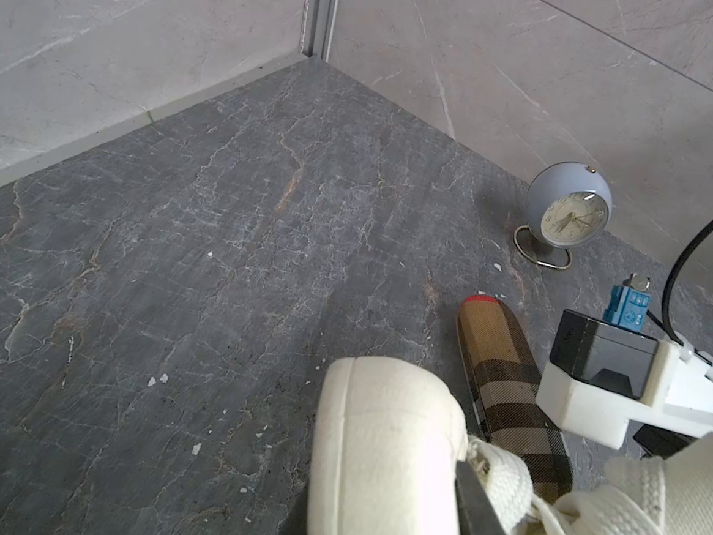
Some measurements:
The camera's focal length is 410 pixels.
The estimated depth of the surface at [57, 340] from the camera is 0.293 meters.
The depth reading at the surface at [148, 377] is 0.290 meters.
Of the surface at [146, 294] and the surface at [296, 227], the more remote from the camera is the surface at [296, 227].
